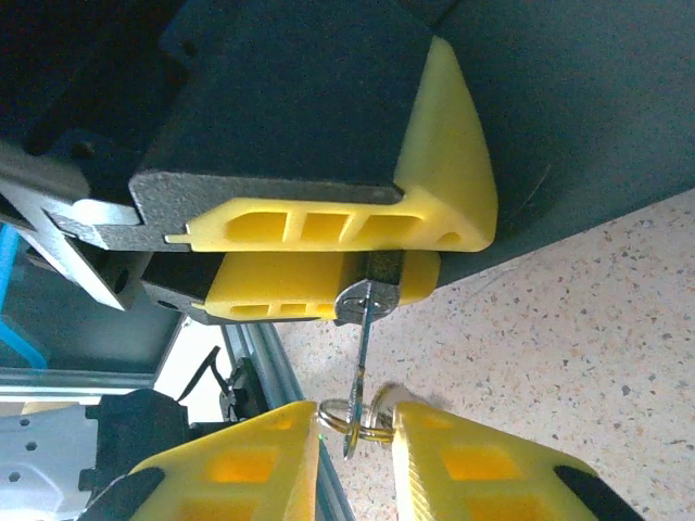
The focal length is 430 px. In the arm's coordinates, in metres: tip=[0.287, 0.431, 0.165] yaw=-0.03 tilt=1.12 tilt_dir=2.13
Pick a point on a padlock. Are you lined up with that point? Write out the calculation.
Padlock: at (364, 301)
Spot straight below the gripper: (618, 427)
Error right in the image ≈ 0.004 m
Error up in the image ≈ 0.026 m
Image right, in the arm's axes = (cos(yaw), sin(yaw)) = (cos(-0.03), sin(-0.03)) = (1.000, -0.030)
Image up, in the arm's axes = (-sin(yaw), cos(yaw)) = (0.030, 1.000)
Move = error right × image right + error up × image up = 0.004 × (1.000, -0.030) + 0.026 × (0.030, 1.000) = (0.005, 0.026) m
Goal = tip + move = (0.287, 0.431) + (0.005, 0.026) = (0.292, 0.457) m
Distance to move = √(0.005² + 0.026²) = 0.026 m
Lined up (within 0.02 m)? 0.026 ≥ 0.02, so no
